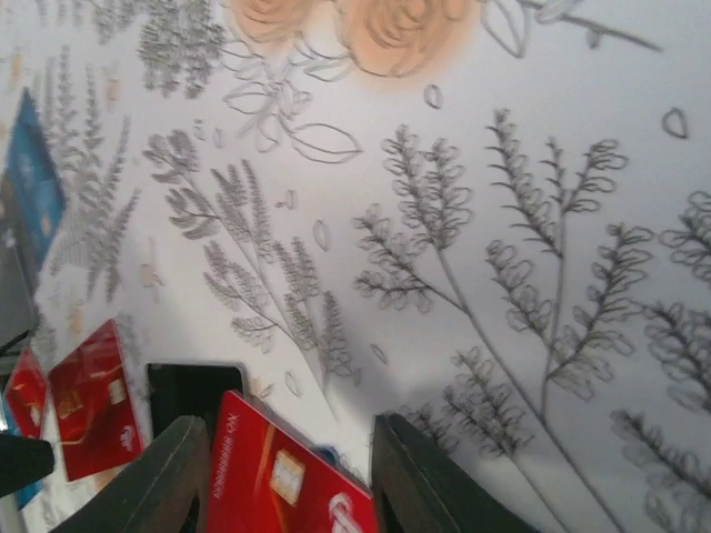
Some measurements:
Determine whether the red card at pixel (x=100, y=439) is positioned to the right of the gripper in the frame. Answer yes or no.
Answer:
no
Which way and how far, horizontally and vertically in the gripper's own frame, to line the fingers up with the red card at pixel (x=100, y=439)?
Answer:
left: 82 mm, down: 76 mm
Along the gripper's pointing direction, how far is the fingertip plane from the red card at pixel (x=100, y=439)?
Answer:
74 mm
